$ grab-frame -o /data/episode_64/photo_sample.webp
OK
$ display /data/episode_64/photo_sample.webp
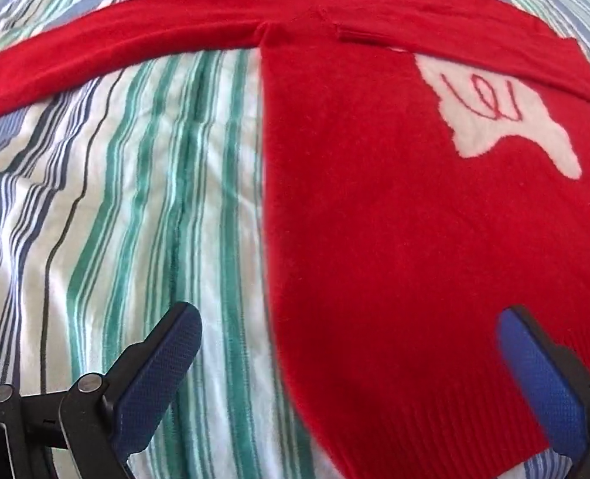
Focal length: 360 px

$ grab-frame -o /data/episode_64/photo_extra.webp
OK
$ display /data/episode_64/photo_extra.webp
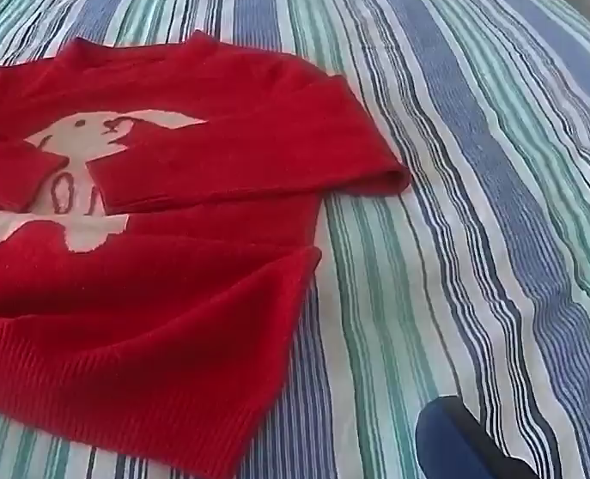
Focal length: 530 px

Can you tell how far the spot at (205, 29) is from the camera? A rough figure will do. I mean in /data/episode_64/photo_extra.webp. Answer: around 58 centimetres
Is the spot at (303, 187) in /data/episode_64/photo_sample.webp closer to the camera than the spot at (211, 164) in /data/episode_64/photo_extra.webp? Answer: yes
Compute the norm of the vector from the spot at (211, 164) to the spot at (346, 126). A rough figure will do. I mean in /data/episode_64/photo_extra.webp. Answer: around 12 centimetres
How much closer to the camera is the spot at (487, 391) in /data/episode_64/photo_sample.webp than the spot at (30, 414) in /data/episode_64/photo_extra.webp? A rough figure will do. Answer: 12 centimetres
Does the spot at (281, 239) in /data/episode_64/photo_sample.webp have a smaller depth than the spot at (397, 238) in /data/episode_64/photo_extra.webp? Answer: yes
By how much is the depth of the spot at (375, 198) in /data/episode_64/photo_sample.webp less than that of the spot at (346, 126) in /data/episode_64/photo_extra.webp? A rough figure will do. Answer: 26 centimetres
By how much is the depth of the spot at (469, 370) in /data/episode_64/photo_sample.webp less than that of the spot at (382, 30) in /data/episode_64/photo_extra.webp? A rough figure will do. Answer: 48 centimetres
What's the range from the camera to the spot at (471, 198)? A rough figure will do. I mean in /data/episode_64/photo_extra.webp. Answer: around 43 centimetres
